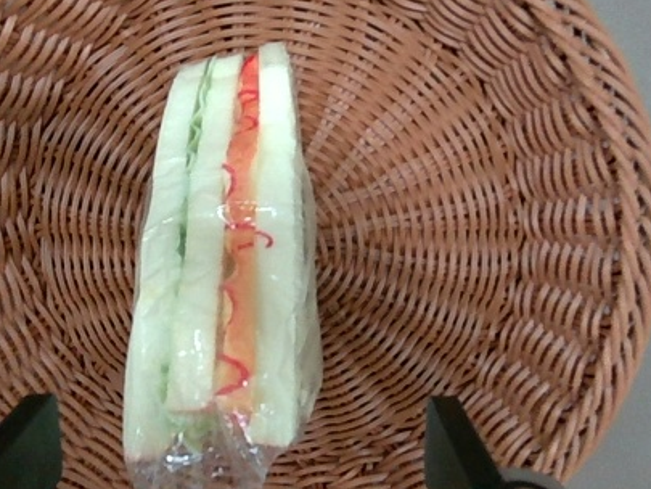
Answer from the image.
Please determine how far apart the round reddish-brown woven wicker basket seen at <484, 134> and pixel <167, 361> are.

16.2 centimetres

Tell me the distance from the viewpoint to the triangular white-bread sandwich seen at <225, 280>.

18.6 centimetres

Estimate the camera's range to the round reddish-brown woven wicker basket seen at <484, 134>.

26.3 centimetres

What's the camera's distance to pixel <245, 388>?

17.2 centimetres

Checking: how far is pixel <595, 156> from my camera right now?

22.9 centimetres

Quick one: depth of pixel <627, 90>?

21.4 centimetres

